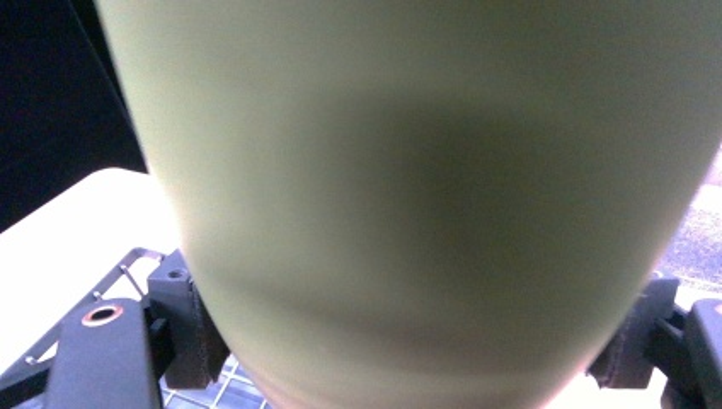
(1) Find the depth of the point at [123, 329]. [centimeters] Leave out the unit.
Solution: 6.4
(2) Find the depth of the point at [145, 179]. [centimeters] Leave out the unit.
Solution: 46.0
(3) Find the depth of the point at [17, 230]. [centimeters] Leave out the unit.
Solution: 39.8
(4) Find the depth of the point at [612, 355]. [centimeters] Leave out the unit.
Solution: 7.5
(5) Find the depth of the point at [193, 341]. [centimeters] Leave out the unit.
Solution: 7.5
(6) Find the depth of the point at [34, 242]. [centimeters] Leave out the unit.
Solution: 38.2
